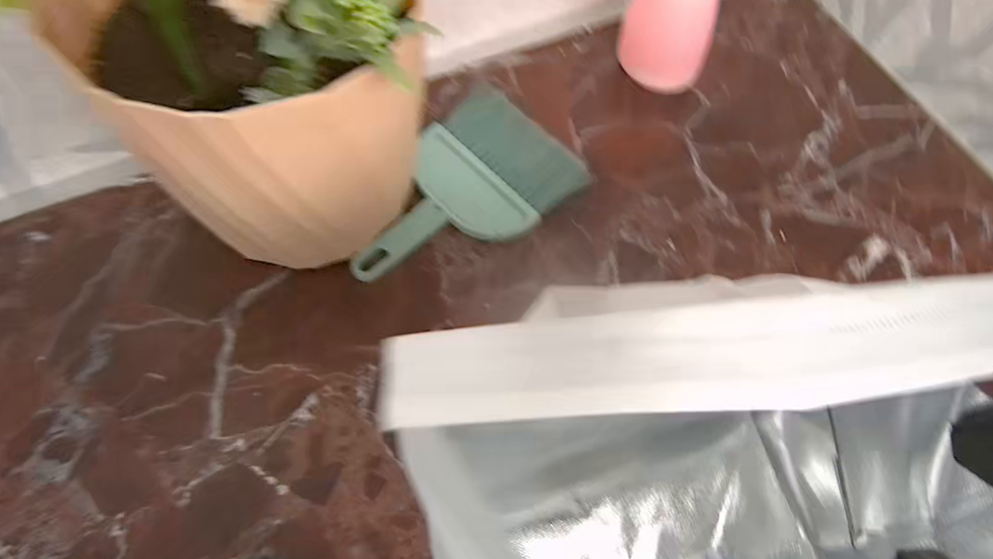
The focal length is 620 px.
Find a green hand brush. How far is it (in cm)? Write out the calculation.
Pixel: (496, 172)
Opposite edges: (356, 276), (542, 129)
Size in pixels = sqrt((542 - 356)^2 + (276 - 129)^2) = 237 px
Real size: about 19.0 cm
Depth = focal length * real size / size in pixels = 620 * 19.0 / 237 = 49.7 cm
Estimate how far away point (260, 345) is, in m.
0.424
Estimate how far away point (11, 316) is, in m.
0.407
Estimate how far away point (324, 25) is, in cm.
29.7
